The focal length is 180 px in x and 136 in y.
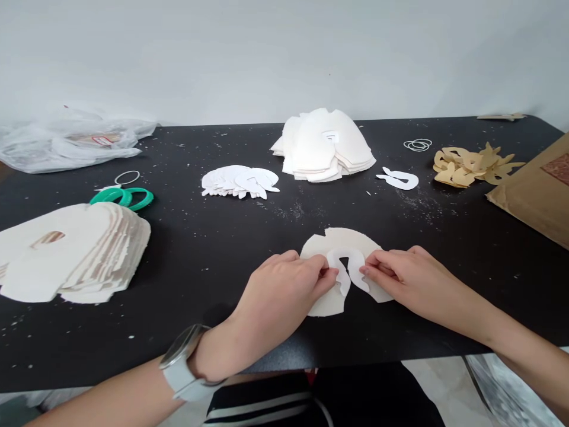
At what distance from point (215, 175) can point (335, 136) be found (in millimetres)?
235

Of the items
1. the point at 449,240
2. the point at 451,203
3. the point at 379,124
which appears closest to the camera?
the point at 449,240

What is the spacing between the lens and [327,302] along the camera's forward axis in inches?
8.33

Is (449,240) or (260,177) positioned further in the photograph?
(260,177)

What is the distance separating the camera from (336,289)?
21.7 centimetres

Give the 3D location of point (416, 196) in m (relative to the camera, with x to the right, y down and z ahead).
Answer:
(0.233, -0.040, 0.289)

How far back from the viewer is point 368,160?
0.327 m

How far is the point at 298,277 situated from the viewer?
0.181m

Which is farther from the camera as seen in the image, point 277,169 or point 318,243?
point 277,169

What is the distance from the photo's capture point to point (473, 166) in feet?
0.959

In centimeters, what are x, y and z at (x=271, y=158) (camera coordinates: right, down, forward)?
(-2.3, -15.3, 39.9)

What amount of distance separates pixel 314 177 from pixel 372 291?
25.0cm

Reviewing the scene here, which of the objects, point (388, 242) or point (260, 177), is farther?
point (260, 177)

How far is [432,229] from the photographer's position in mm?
248

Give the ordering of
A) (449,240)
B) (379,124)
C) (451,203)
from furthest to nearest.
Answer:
(379,124)
(451,203)
(449,240)

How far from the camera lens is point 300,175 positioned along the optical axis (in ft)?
1.118

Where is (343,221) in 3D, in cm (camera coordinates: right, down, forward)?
(9.5, 1.7, 28.0)

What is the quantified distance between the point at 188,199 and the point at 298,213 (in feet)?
0.648

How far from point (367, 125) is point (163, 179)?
489mm

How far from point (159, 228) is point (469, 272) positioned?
45.7 cm

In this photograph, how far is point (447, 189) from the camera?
11.41 inches

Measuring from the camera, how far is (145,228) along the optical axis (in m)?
0.318

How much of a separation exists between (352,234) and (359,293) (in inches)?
3.94
